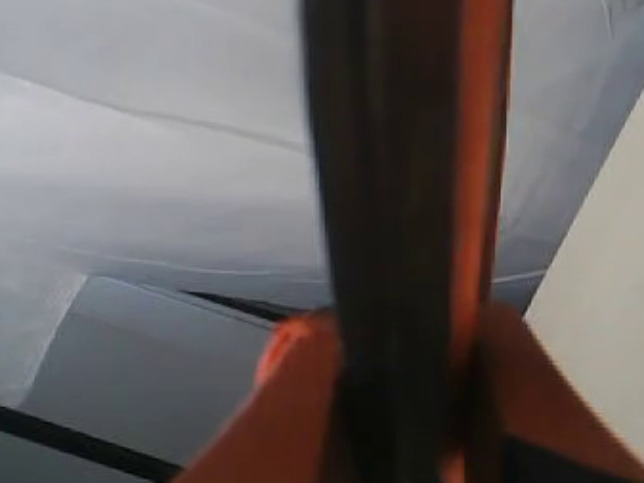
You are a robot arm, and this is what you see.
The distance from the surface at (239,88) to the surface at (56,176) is 15.6 cm.
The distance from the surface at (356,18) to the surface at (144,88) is 66.1 cm.
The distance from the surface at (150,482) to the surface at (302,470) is 84.1 cm.
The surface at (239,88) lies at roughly 71.8 cm from the camera.
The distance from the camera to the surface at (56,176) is 74.3 cm.
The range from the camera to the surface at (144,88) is 71.2 cm.
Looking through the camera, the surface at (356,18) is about 7.2 cm away.
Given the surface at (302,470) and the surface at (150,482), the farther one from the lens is the surface at (150,482).
